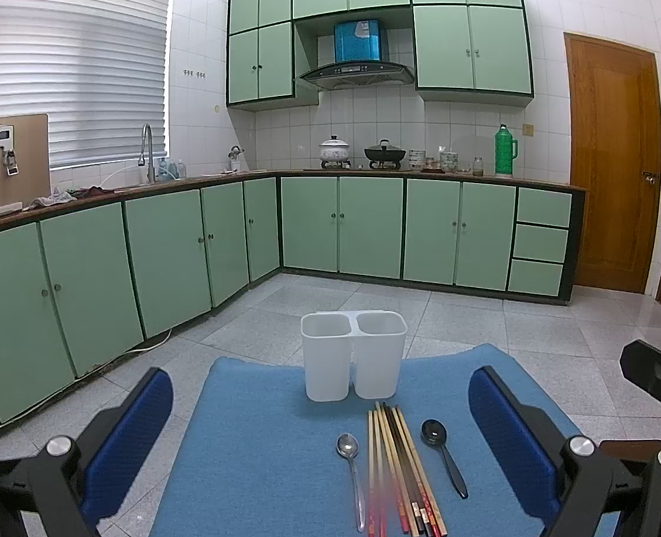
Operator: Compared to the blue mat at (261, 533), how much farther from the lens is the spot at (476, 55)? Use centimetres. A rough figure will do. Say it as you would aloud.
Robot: one hundred fifty-nine centimetres
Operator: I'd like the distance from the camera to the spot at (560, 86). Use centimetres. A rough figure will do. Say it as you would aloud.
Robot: two hundred six centimetres
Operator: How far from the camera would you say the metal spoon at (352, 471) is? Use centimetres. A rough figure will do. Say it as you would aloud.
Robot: thirty-nine centimetres
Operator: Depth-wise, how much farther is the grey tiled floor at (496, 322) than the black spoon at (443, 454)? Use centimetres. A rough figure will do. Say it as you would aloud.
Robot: one hundred forty-eight centimetres
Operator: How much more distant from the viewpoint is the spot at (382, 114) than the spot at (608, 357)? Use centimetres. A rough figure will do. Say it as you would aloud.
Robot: one hundred twenty-seven centimetres
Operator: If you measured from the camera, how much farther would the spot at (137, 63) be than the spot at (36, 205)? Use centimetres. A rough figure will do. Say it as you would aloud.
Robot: seventy-three centimetres
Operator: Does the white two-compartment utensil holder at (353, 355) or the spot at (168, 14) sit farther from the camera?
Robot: the spot at (168, 14)
